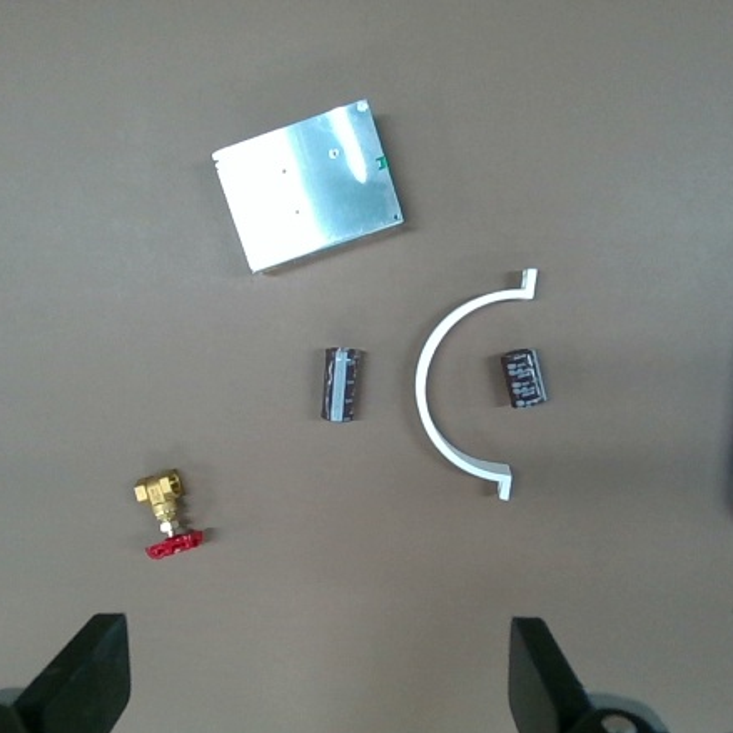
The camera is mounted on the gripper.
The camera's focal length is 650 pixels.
In the real scene, the outer capacitor near [341, 359] and the metal plate near [308, 184] are separated by 5.7 inches, point to point.
The real-world width of the metal plate near [308, 184] is close to 5.1 inches.
